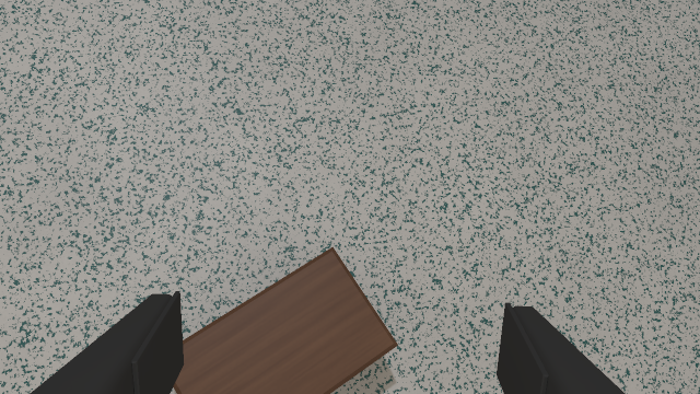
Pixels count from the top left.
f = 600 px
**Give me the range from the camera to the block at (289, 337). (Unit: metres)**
0.174 m

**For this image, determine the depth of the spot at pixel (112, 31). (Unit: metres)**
0.225 m

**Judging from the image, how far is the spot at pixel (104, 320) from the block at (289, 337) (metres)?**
0.063 m

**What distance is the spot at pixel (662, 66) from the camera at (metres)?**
0.260 m

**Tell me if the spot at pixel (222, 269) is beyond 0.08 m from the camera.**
yes

